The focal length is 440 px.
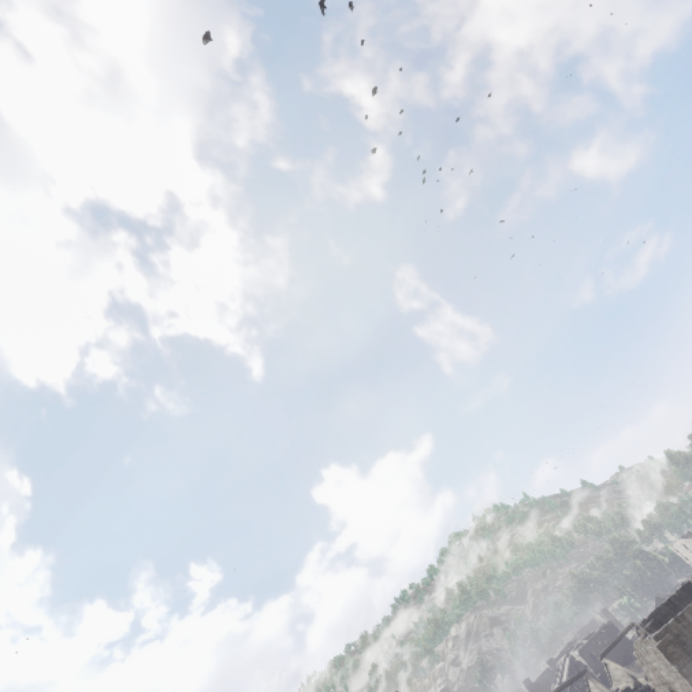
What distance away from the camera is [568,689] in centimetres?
5146

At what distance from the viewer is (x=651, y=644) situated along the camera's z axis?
2498 cm

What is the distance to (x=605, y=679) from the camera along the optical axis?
49.6m

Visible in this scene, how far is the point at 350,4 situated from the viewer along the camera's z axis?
5935cm
